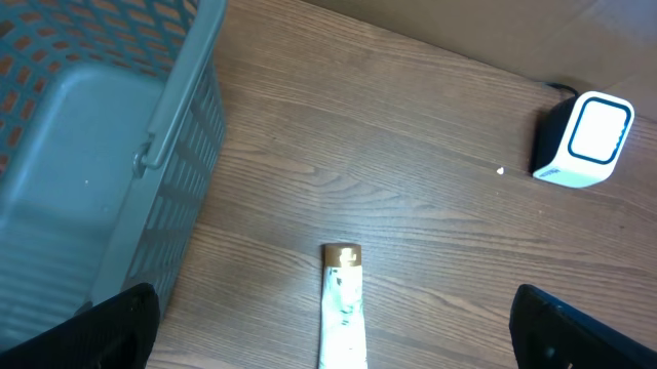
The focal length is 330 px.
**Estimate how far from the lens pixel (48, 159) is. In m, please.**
0.438 m.

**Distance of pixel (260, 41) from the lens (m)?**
0.501 m.

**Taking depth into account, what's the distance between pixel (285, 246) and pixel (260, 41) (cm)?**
30.8 cm.

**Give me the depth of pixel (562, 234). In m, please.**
0.517 m.

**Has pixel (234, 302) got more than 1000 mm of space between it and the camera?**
No.

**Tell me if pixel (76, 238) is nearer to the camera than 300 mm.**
No.

